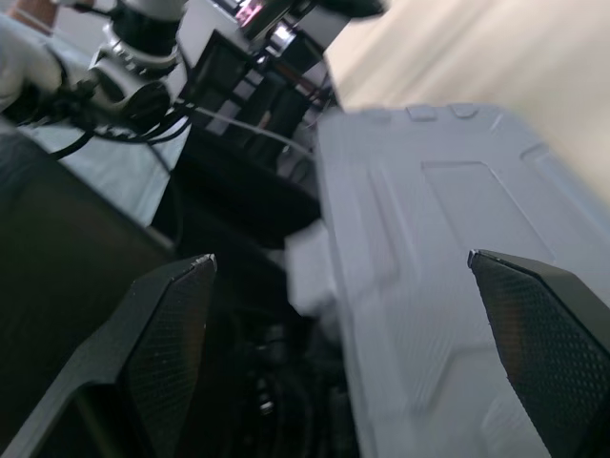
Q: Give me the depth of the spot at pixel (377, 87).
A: The spot at pixel (377, 87) sits about 0.457 m away.
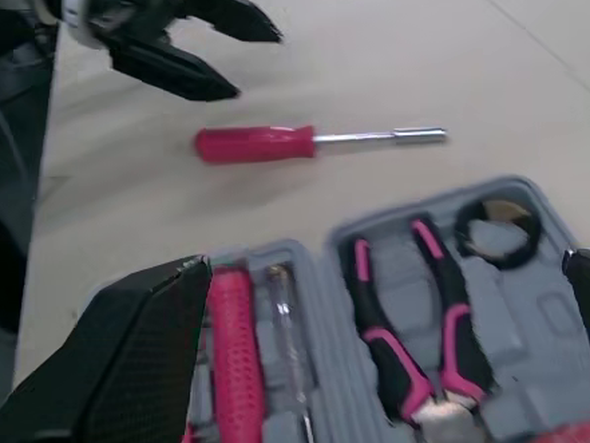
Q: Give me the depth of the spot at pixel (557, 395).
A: The spot at pixel (557, 395) sits about 0.211 m away.
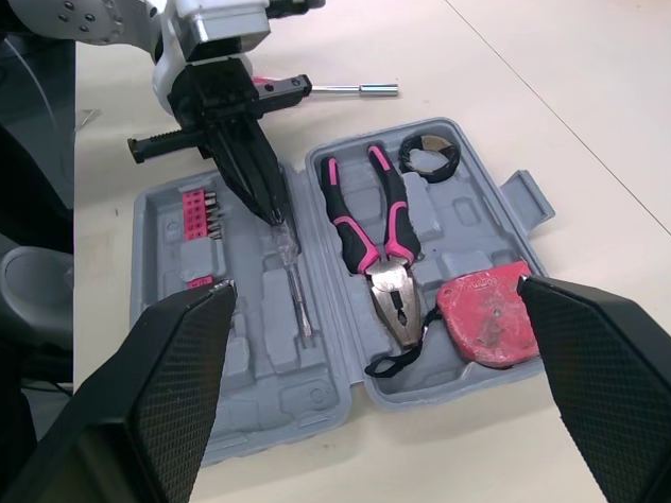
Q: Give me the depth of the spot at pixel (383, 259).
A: The spot at pixel (383, 259) sits about 0.268 m away.
